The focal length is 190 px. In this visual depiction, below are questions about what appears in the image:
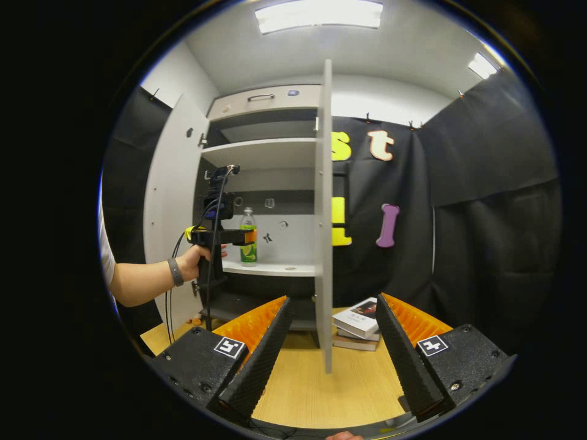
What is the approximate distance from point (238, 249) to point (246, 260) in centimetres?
21.4

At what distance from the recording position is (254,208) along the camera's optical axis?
883 mm

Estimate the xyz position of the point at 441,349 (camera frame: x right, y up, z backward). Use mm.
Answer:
(64, -68, -39)

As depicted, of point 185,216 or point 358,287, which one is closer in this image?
point 185,216

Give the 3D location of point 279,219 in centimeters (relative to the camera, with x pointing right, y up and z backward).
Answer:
(-6.4, 0.5, -86.0)

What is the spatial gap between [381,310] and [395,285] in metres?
1.083

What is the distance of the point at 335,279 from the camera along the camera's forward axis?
996mm

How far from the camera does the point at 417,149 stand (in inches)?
39.48

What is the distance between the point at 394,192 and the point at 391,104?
0.982 meters

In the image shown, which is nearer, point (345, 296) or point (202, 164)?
point (202, 164)

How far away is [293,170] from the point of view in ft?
2.800

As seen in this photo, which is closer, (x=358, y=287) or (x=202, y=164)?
(x=202, y=164)

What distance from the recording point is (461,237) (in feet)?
2.394

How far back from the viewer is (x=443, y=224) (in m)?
0.883

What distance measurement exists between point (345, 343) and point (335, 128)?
4.303 feet

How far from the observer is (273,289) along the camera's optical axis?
895mm

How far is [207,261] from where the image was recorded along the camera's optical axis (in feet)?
1.149

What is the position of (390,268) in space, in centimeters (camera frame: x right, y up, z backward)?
(57.8, -33.1, -97.4)

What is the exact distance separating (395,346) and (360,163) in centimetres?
112.9

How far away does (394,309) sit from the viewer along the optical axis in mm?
104

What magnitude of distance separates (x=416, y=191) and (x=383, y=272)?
0.634 meters
